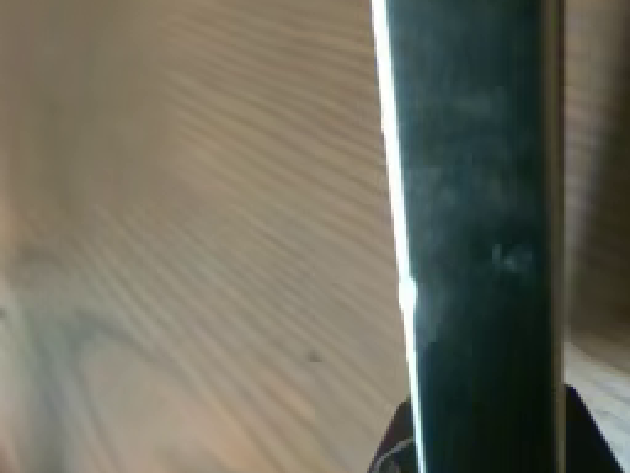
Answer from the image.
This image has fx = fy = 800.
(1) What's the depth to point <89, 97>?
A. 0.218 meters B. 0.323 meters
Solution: B
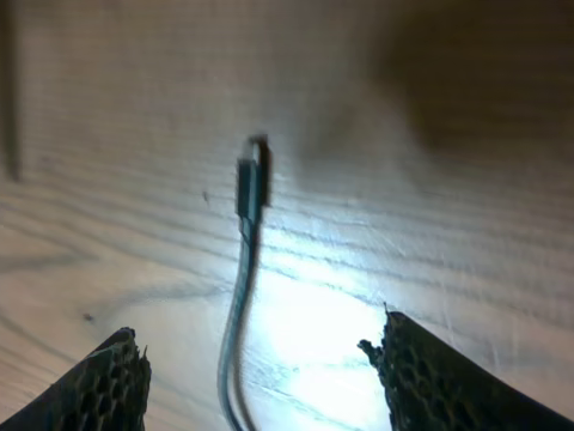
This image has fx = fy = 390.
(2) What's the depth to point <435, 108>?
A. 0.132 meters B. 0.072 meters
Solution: A
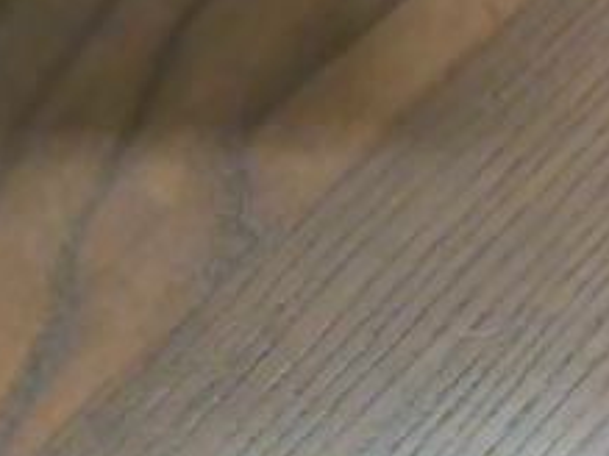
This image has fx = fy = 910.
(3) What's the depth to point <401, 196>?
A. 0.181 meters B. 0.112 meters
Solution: A
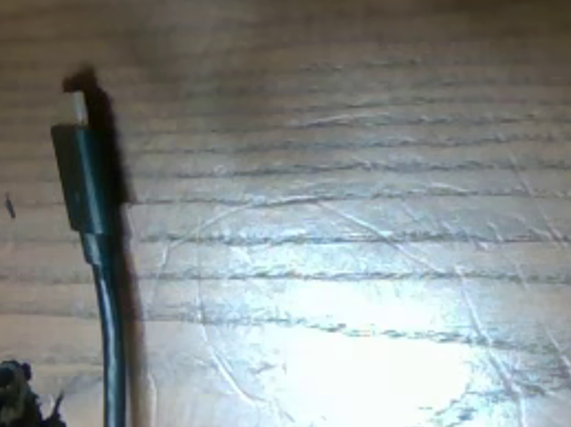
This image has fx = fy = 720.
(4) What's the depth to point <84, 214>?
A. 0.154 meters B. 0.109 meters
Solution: A
